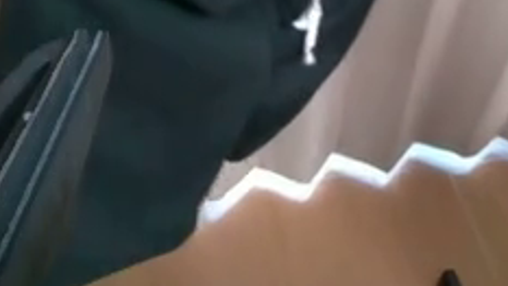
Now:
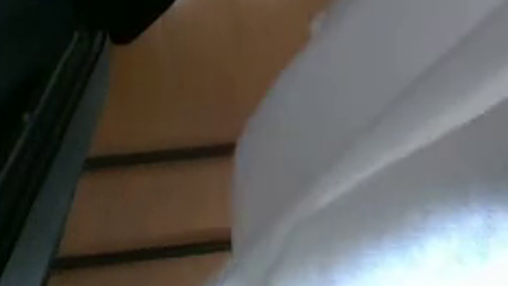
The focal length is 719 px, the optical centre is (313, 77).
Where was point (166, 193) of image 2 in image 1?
out of view
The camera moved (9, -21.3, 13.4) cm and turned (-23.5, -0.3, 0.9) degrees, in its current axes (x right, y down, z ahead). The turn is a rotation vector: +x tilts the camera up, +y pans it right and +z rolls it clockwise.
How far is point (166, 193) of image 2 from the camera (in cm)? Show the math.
Match in image 1: out of view, so can't triangulate
Depth ≈ 123.6 cm
